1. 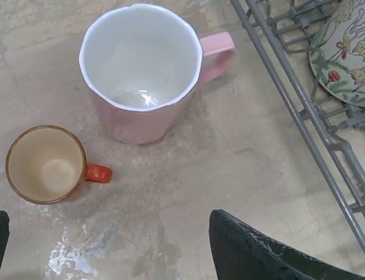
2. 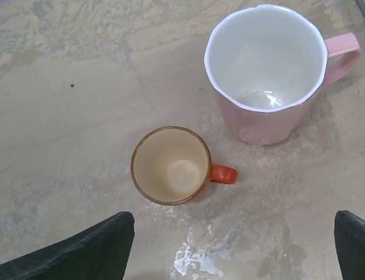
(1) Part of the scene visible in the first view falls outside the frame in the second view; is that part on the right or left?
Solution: right
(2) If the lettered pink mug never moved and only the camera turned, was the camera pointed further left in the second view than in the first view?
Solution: yes
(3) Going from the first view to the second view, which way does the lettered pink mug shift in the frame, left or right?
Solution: right
